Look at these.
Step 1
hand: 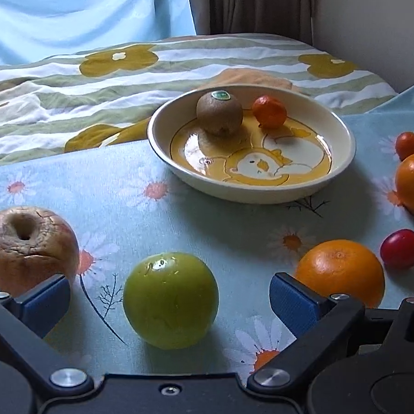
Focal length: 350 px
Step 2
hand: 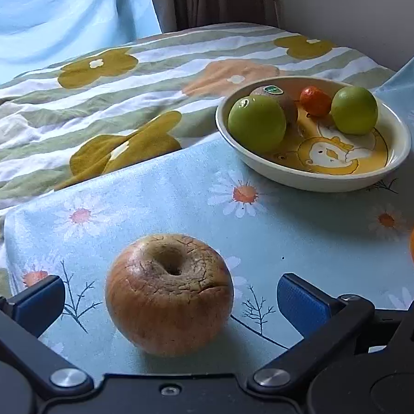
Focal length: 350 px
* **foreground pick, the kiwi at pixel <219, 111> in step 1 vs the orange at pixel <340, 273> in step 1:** The orange
